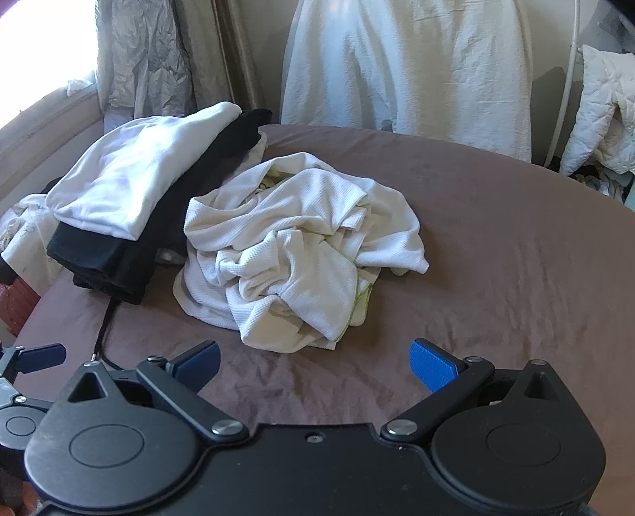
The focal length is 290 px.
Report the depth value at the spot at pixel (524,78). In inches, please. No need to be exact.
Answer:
Its depth is about 22 in.
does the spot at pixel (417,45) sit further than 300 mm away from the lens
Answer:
Yes
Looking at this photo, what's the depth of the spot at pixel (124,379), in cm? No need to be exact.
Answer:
The camera is 8 cm from the spot at pixel (124,379).
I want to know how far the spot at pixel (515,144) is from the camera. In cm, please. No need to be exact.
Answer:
68 cm.
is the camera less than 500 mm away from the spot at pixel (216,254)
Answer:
Yes
